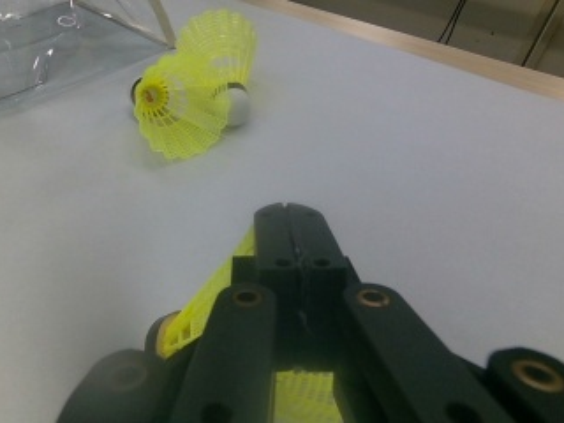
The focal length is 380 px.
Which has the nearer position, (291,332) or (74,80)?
(291,332)

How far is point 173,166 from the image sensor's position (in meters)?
0.241

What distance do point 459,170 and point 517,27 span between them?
4.238 feet

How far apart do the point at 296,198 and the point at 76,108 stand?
7.47 inches

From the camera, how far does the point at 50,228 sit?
198 millimetres

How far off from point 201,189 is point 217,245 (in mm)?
45

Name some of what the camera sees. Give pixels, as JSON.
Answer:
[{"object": "yellow skirt", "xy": [208, 305]}]

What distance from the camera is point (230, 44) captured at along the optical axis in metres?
0.273

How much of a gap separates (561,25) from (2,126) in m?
1.465

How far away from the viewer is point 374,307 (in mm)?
72

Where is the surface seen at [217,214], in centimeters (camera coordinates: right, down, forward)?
(-3.7, 0.1, 21.4)

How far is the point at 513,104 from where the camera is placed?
0.320 m

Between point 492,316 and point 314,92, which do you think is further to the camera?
point 314,92

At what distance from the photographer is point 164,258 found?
0.190m

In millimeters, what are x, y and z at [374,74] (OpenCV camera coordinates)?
(81, -121, 345)

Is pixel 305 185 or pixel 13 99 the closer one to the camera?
pixel 305 185

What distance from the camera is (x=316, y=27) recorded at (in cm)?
42.0

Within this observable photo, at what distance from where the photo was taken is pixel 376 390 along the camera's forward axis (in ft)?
0.196
